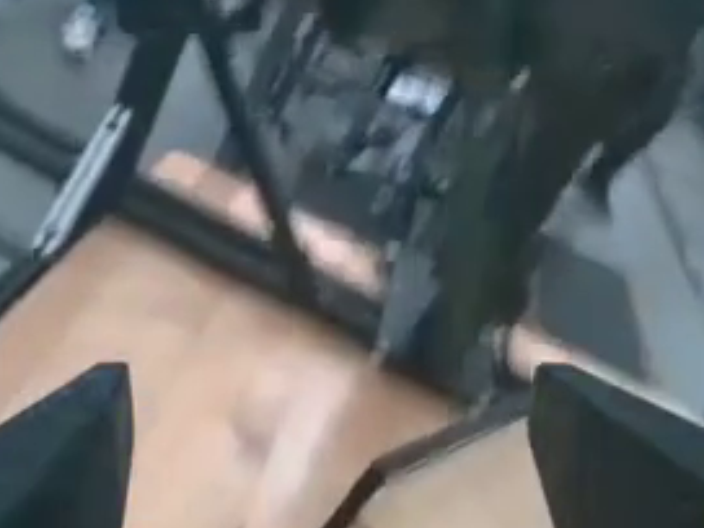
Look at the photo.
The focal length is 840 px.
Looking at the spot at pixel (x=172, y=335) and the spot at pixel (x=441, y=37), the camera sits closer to the spot at pixel (x=441, y=37).
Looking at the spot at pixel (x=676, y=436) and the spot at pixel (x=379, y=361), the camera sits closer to the spot at pixel (x=676, y=436).
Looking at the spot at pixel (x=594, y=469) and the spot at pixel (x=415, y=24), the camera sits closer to the spot at pixel (x=594, y=469).
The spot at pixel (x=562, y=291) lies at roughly 3.06 m from the camera.
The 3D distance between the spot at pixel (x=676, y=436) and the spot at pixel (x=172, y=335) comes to 0.64 m.
